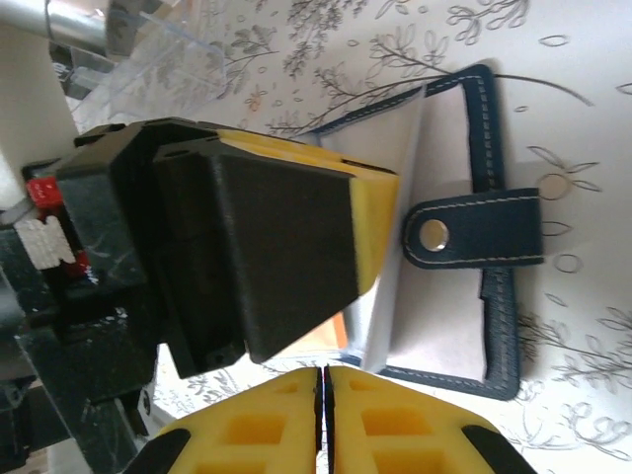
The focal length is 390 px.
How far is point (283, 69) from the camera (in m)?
0.190
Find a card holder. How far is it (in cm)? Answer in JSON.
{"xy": [477, 226], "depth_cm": 12.0}
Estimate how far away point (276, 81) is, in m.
0.194
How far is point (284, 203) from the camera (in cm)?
9.2
